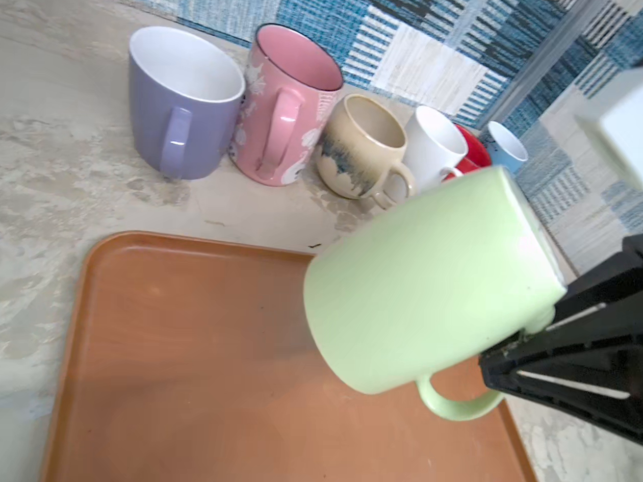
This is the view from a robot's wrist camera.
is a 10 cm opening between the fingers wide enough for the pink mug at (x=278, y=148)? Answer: yes
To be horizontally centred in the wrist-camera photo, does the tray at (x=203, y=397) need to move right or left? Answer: right
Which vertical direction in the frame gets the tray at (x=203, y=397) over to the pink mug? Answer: up
